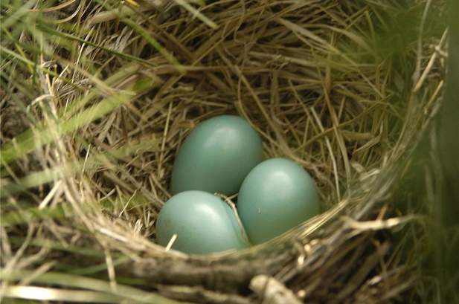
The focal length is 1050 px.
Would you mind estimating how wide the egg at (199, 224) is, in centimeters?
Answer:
1.8 centimeters
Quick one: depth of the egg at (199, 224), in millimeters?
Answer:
305 millimeters
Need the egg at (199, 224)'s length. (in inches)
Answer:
1.0 inches
